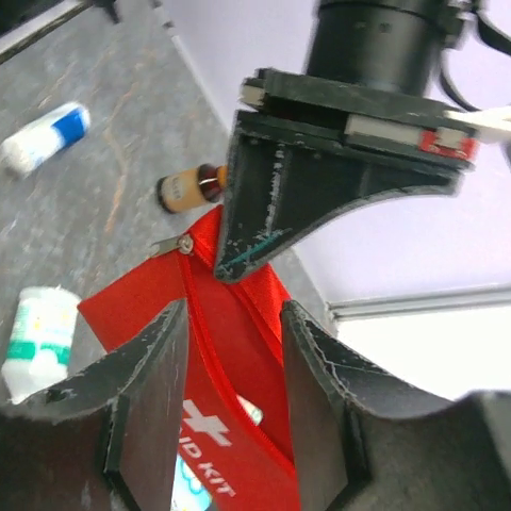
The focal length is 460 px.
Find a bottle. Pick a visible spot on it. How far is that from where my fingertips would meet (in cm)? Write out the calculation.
Where the fingertips would meet: at (234, 309), depth ≈ 15.0 cm
Bottle: at (190, 188), depth ≈ 49.9 cm
Ahead = object depth - fingertip depth = 49.9 - 15.0 = 34.9 cm
Right of the fingertips ≈ -5.2 cm
Down from the fingertips ≈ -9.0 cm
Straight-line distance = √(ahead² + right² + down²) = √(34.9² + (-5.2)² + (-9.0)²) = 36.4 cm
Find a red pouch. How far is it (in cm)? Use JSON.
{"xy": [233, 451], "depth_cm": 27.6}
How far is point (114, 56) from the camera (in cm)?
50.0
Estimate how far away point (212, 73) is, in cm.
70.4
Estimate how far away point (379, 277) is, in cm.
90.3
